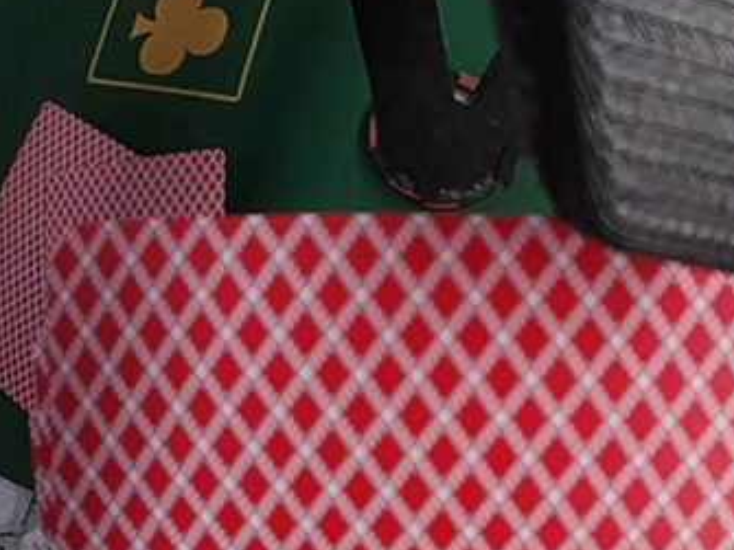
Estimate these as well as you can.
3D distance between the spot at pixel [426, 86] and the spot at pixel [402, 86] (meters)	0.004
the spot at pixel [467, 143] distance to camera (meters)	0.109
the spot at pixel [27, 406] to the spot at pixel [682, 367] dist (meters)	0.219
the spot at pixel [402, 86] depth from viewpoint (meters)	0.106
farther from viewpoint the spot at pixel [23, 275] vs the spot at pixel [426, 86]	spot at pixel [23, 275]
